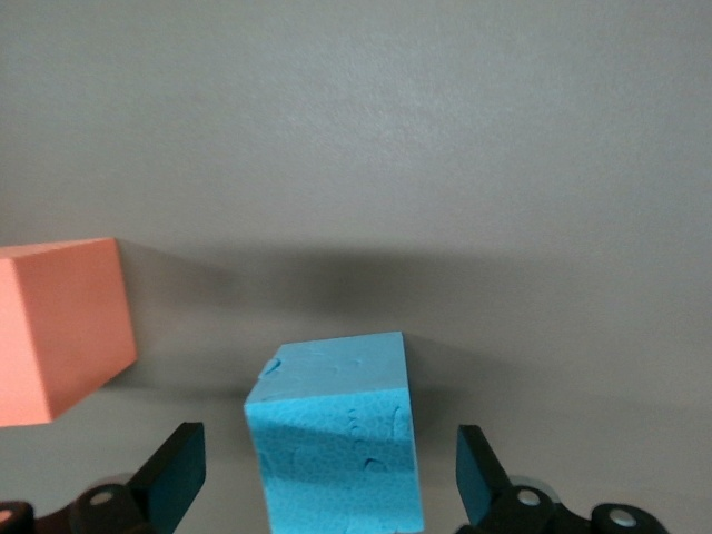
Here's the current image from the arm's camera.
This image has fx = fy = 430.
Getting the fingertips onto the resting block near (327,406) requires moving 0.0 centimeters left, 1.8 centimeters up and 1.7 centimeters back.
